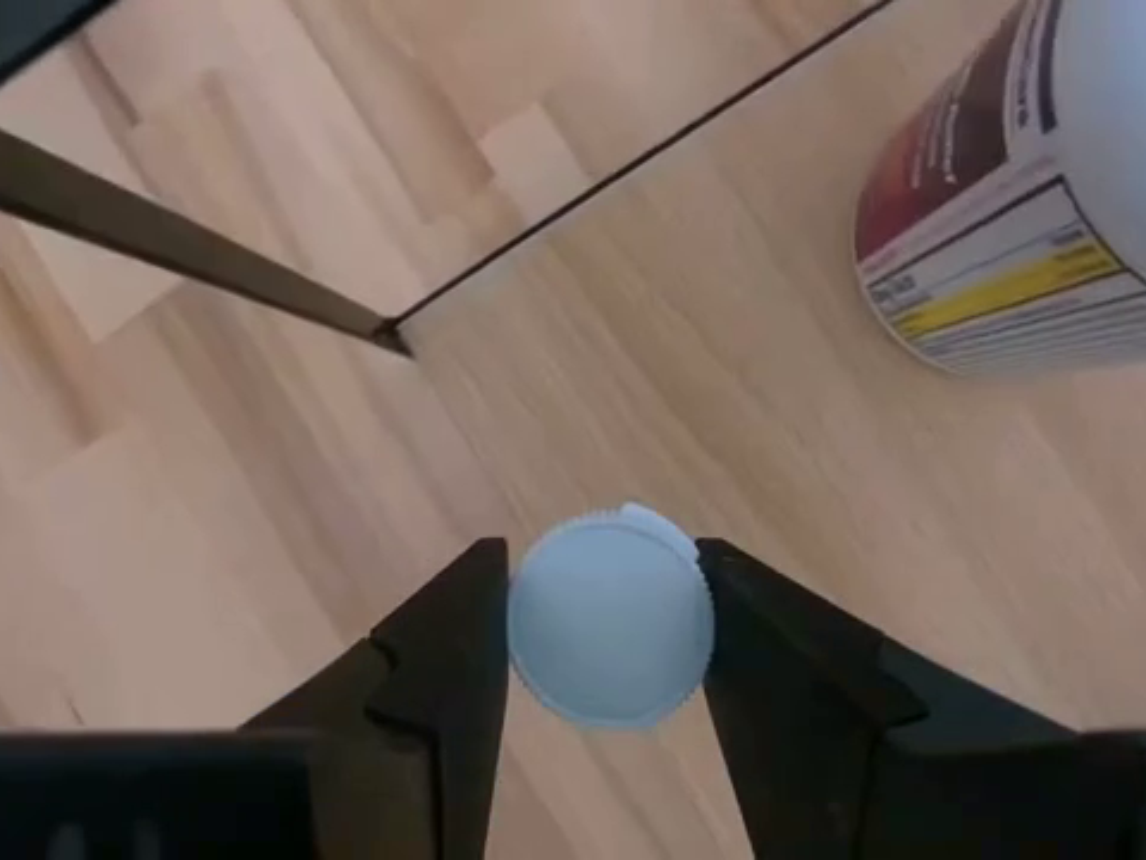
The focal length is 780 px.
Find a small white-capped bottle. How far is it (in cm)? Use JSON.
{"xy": [612, 619], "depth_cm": 9.8}
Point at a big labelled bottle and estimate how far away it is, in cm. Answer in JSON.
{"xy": [1080, 180], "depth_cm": 9.2}
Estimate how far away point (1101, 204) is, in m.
0.09
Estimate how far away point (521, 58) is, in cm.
23.4
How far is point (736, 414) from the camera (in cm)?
18.5
